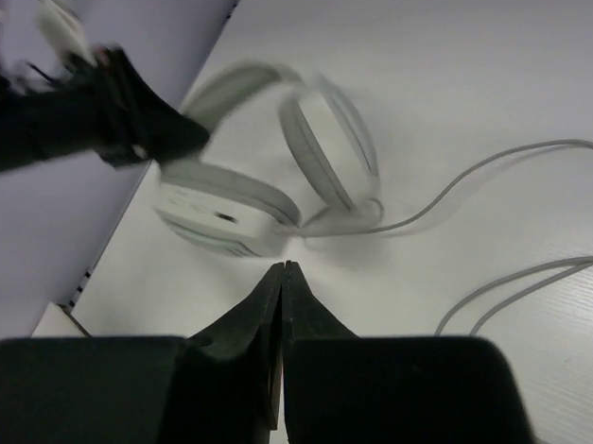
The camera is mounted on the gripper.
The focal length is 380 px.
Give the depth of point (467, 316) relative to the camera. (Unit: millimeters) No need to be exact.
319 mm
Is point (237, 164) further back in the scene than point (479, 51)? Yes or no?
yes
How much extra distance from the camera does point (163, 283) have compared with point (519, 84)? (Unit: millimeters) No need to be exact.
179 mm
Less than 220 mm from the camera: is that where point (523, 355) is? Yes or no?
no
